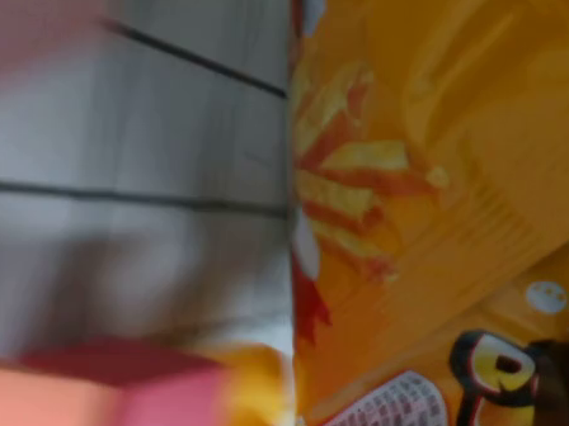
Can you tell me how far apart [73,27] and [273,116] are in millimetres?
111

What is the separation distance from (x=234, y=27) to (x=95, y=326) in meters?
0.11

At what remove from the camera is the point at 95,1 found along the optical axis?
7.86 inches

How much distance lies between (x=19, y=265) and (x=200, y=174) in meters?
0.08

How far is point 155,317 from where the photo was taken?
0.784 feet

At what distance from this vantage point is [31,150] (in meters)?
0.19

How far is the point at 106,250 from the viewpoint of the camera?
0.705 ft

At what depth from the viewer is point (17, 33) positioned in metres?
0.18

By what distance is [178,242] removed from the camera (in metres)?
0.25

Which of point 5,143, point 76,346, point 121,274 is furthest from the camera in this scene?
point 121,274

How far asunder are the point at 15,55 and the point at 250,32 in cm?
10.8

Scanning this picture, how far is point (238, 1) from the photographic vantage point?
0.26 metres

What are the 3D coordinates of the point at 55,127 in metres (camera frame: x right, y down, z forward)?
(-0.056, -0.021, 0.192)

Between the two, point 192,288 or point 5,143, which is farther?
point 192,288

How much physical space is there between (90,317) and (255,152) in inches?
3.83

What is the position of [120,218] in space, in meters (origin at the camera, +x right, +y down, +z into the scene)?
(-0.046, 0.002, 0.219)

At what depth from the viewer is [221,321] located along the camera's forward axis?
27.6 cm

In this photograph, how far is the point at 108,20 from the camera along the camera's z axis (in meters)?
0.20

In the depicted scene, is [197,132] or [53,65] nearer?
[53,65]

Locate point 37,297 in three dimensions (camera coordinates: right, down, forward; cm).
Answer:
(-6.1, 2.1, 19.4)

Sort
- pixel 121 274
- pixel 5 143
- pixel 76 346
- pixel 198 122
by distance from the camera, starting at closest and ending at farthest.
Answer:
pixel 5 143
pixel 76 346
pixel 121 274
pixel 198 122

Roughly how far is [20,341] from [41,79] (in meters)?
0.06

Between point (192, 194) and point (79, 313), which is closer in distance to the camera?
point (79, 313)
